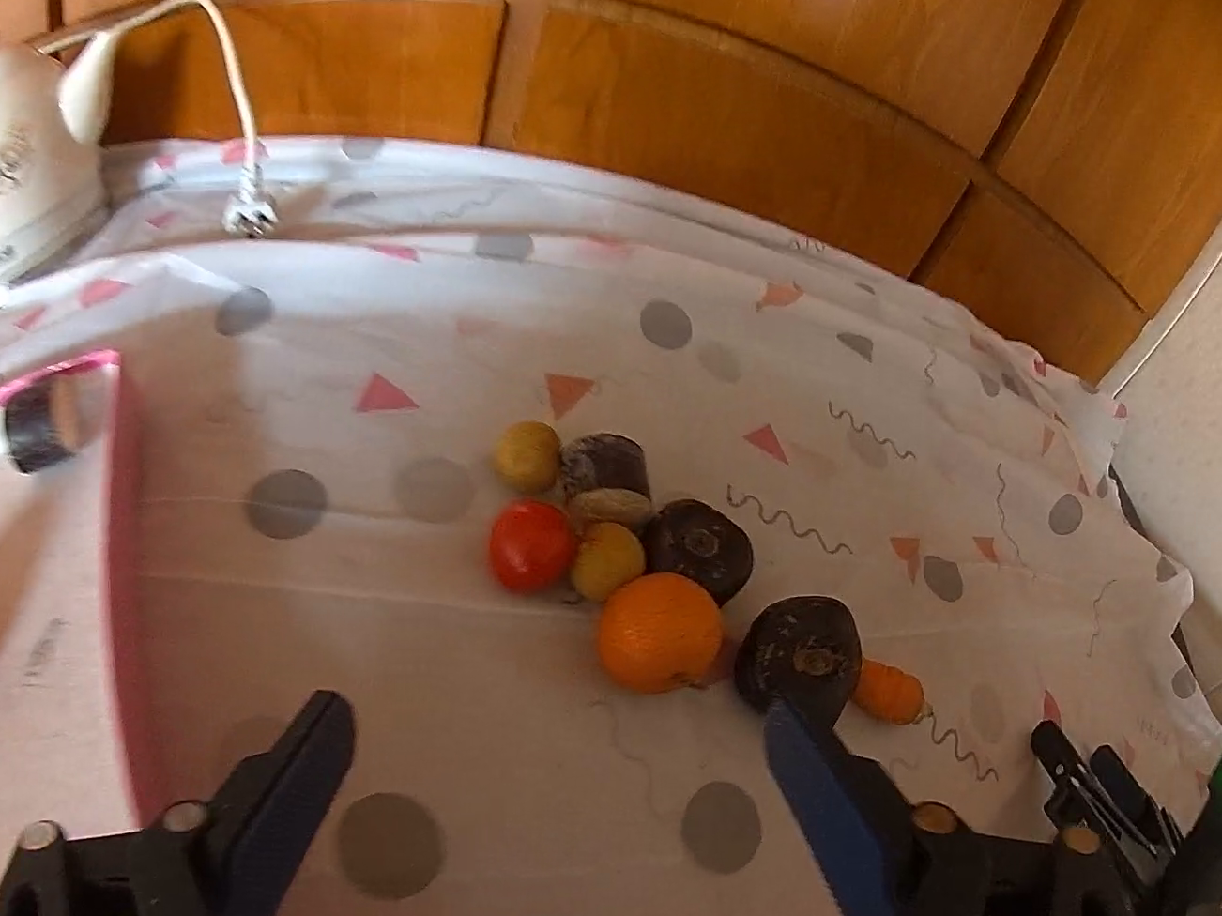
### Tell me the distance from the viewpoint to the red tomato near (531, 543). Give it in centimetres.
18.5 cm.

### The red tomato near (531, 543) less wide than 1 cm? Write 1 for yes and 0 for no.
0

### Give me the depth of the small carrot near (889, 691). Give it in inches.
7.5 in.

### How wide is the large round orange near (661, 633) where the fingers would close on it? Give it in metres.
0.040 m.

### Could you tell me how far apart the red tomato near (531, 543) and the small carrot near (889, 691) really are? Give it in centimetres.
14.8 cm.

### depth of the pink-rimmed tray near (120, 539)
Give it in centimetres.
14.6 cm.

